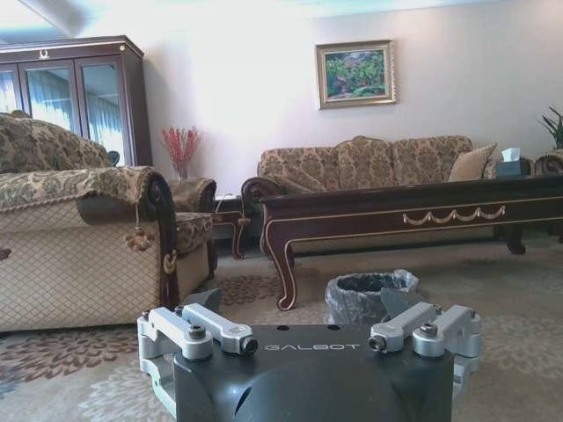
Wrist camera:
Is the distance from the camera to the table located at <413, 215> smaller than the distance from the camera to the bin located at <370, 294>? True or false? False.
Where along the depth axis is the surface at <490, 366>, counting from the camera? About 0.96 m.
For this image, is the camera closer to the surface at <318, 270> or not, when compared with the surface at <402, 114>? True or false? True.
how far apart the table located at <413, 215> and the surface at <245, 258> About 1.67 m.
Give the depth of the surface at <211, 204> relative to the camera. About 2.29 m.
